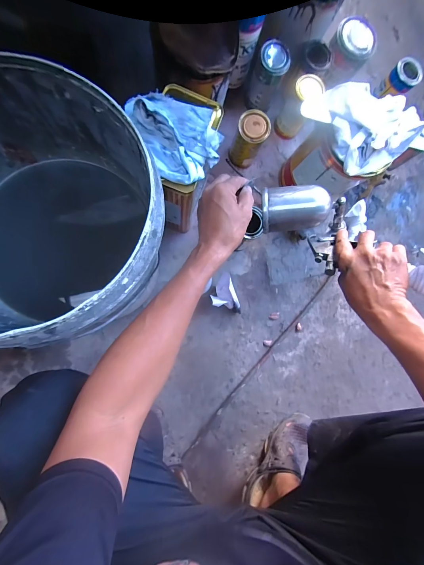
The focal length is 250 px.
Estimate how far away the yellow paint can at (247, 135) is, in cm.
62.9
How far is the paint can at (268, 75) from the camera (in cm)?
62.9
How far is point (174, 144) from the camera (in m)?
0.375
